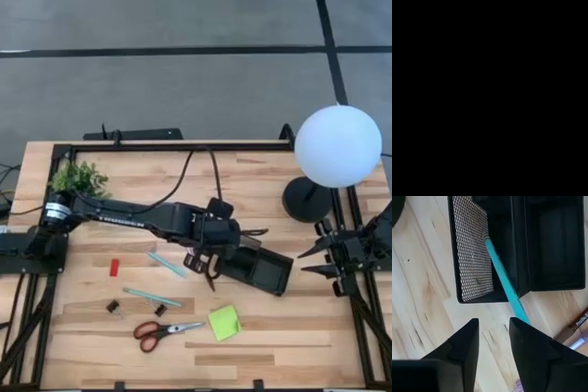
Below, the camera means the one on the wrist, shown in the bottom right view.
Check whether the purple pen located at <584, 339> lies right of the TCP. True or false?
True
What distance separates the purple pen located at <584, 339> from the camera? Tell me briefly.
Estimated at 0.199 meters.
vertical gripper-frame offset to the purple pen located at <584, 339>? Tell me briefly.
0.059 meters down in the wrist view.
